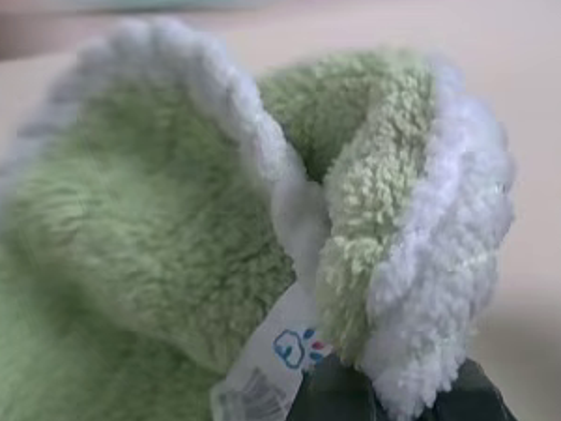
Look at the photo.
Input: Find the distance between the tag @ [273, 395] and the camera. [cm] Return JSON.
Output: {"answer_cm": 10.7}
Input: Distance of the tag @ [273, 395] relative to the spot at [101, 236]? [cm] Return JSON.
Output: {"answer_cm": 4.4}
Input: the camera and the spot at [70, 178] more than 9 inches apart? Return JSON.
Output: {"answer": false}
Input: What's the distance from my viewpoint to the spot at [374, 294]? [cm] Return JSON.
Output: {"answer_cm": 7.8}
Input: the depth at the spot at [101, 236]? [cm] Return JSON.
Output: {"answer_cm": 13.0}
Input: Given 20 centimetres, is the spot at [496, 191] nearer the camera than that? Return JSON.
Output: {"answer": true}
